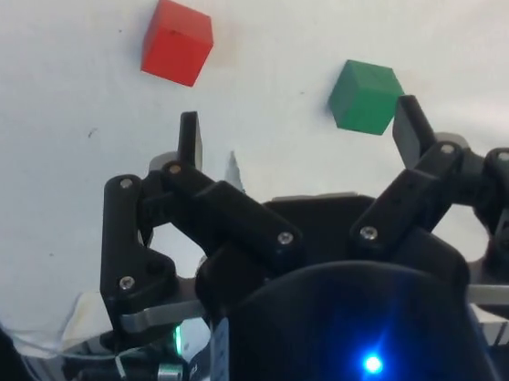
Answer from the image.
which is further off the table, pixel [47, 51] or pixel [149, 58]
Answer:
pixel [149, 58]
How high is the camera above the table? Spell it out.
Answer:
forty-eight centimetres
